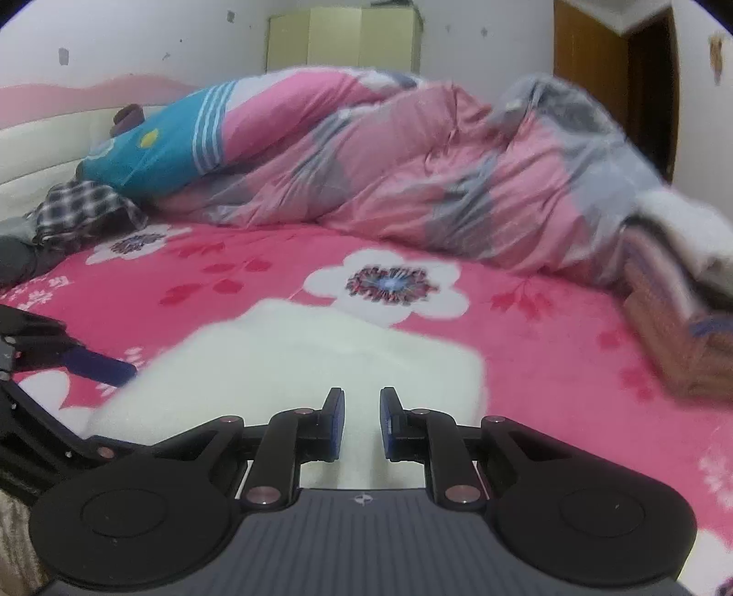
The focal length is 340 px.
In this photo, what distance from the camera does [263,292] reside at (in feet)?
1.432

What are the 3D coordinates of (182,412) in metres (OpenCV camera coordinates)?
(-0.085, 0.046, 0.140)

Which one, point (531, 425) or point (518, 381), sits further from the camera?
point (518, 381)

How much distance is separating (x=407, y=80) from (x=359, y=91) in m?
0.141

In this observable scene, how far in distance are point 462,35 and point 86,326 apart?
2.773 m

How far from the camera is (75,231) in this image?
1.806 feet

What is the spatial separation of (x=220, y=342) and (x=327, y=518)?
0.175 m

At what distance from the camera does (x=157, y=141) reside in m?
0.635

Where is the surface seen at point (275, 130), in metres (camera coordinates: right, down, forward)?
(-0.193, -0.404, 0.658)

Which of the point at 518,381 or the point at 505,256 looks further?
the point at 505,256

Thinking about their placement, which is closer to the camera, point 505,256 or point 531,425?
point 531,425

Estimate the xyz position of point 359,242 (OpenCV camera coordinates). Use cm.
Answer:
(-0.7, -12.9, 60.8)

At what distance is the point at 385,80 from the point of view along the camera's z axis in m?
0.677

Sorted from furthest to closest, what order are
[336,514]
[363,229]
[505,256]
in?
1. [363,229]
2. [505,256]
3. [336,514]

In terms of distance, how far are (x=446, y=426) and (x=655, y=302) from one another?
428mm

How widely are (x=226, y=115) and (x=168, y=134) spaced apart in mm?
157

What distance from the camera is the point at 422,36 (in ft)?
6.177

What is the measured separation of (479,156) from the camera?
0.621 m

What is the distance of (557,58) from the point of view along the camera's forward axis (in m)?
1.466

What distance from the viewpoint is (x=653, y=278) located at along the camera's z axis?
324 mm

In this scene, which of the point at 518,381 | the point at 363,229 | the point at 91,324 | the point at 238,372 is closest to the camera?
the point at 238,372

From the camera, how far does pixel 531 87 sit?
54.3 centimetres

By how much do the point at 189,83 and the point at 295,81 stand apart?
4.030 feet
